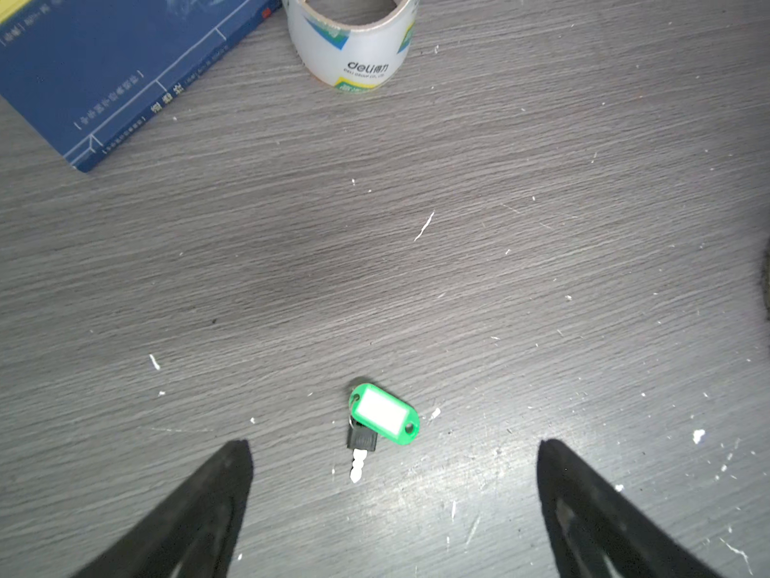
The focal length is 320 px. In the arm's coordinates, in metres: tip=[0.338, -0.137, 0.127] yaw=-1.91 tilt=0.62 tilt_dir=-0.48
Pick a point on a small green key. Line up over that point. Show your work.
Small green key: pixel (377, 408)
Going straight down, the gripper lands at: (369, 391)
Gap right in the picture: about 0.006 m
Gap up in the picture: about -0.010 m
Picture right, in the arm's axes = (cos(yaw), sin(yaw)) = (cos(-1.91), sin(-1.91)) = (-0.333, -0.943)
Picture up, in the arm's axes = (-sin(yaw), cos(yaw)) = (0.943, -0.333)
Move = gap right * picture right + gap up * picture up = 0.006 * (-0.333, -0.943) + (-0.010) * (0.943, -0.333) = (-0.011, -0.002) m
Target = tip + move = (0.338, -0.137) + (-0.011, -0.002) = (0.327, -0.139) m
Distance to move = sqrt((-0.011)^2 + (-0.002)^2) = 0.011 m
Lined up already (within 0.02 m)? 0.011 < 0.02, so yes
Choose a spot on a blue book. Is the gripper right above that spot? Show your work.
Blue book: pixel (88, 65)
Going straight down, the gripper lands at: (369, 391)
Gap right in the picture: about -0.171 m
Gap up in the picture: about 0.184 m
Picture right, in the arm's axes = (cos(yaw), sin(yaw)) = (cos(-1.91), sin(-1.91)) = (-0.333, -0.943)
Picture up, in the arm's axes = (-sin(yaw), cos(yaw)) = (0.943, -0.333)
Move = gap right * picture right + gap up * picture up = -0.171 * (-0.333, -0.943) + 0.184 * (0.943, -0.333) = (0.230, 0.100) m
Target = tip + move = (0.338, -0.137) + (0.230, 0.100) = (0.568, -0.037) m
Distance to move = sqrt(0.230^2 + 0.100^2) = 0.251 m
Lined up (within 0.02 m)? 0.251 >= 0.02, so no
